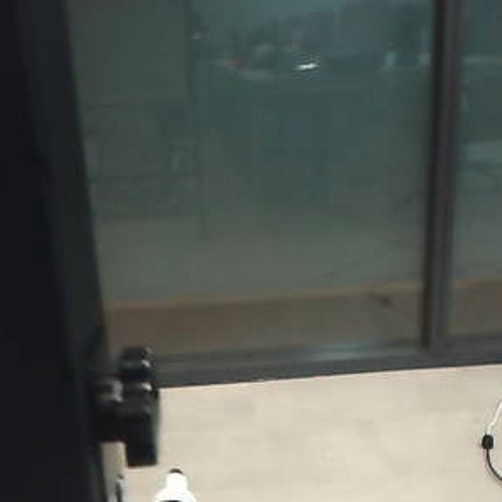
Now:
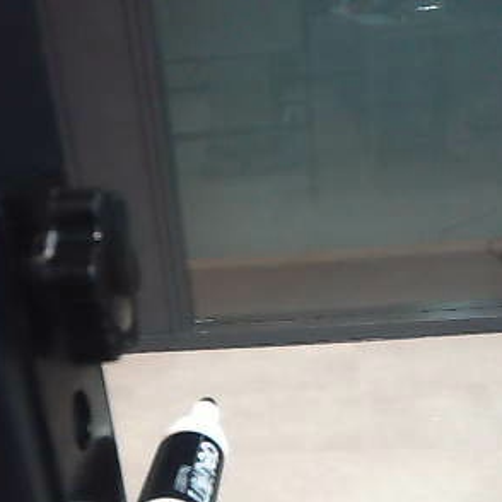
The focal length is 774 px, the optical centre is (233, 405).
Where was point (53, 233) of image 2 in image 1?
[118, 383]
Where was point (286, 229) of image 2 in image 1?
[180, 274]
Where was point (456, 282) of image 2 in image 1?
[342, 325]
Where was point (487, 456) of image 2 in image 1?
[377, 489]
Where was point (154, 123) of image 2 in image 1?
hidden
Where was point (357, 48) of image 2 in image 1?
[244, 106]
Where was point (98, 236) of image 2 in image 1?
[148, 387]
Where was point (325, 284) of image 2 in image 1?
[220, 327]
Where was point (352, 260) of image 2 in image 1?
[245, 304]
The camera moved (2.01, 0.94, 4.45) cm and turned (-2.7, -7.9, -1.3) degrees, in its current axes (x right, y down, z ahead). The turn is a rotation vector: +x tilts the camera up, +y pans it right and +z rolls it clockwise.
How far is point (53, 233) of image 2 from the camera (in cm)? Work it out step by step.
Match in image 1: (118, 383)
Lens distortion: small
With the camera's turn undone = (118, 383) rotated by (2.7, 7.9, 1.3) degrees = (226, 345)
Shift in x = 226 - 53 = 173 px
Pixels from centre = 226 - 233 = -7 px
Depth = (focal length × move right - pixels from centre × move ahead) / shift = (774 × 2.01 - (-7) × 4.45) / 173 = (1555.74 - (-31.15)) / 173 = 1586.89 / 173 = 9.2 cm
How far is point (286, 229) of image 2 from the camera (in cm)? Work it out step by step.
Match in image 1: (180, 274)
Lens distortion: small
With the camera's turn undone = (180, 274) rotated by (2.7, 7.9, 1.3) degrees = (290, 236)
Shift in y = 236 - 229 = 7 px, too small to triangulate
Estimated depth ≈ 216.4 cm
